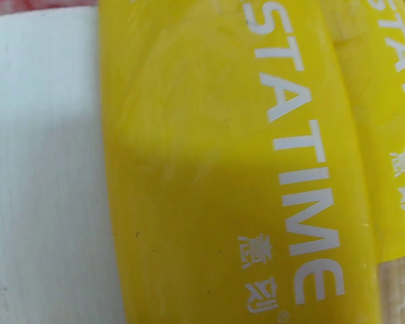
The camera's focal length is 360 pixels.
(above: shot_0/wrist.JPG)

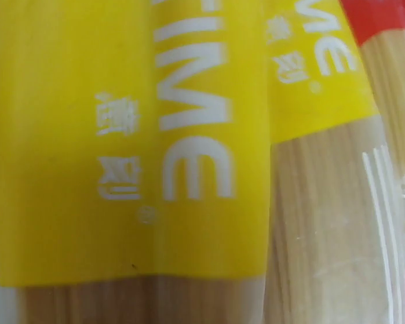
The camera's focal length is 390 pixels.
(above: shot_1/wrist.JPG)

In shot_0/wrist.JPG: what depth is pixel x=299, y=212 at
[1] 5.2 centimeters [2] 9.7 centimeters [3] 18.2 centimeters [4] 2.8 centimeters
2
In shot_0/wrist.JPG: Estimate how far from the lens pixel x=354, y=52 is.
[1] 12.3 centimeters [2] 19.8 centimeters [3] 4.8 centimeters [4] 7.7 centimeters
1
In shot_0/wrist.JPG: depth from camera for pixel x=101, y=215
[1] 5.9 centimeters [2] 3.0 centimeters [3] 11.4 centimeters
3
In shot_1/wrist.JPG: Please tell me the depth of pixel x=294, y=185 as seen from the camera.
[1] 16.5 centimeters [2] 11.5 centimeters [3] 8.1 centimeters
2
